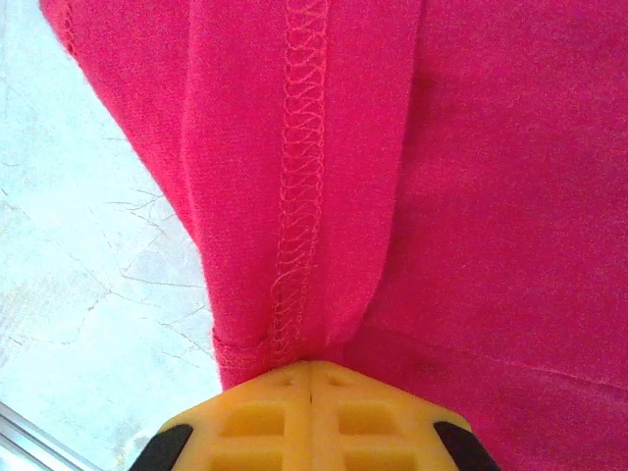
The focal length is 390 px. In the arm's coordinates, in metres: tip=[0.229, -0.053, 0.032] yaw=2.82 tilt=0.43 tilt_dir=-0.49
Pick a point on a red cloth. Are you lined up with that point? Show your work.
Red cloth: at (393, 177)
Where the gripper would land: (336, 342)
Error right in the image ≈ 0.014 m
Error up in the image ≈ 0.049 m
Image right, in the arm's axes = (cos(yaw), sin(yaw)) = (cos(2.82), sin(2.82)) = (-0.949, 0.316)
Image up, in the arm's axes = (-sin(yaw), cos(yaw)) = (-0.316, -0.949)
Move = error right × image right + error up × image up = 0.014 × (-0.949, 0.316) + 0.049 × (-0.316, -0.949) = (-0.029, -0.042) m
New position = tip + move = (0.229, -0.053) + (-0.029, -0.042) = (0.200, -0.095) m
Distance to move = √((-0.029)² + (-0.042)²) = 0.051 m
Lined up (within 0.02 m)? 0.051 ≥ 0.02, so no
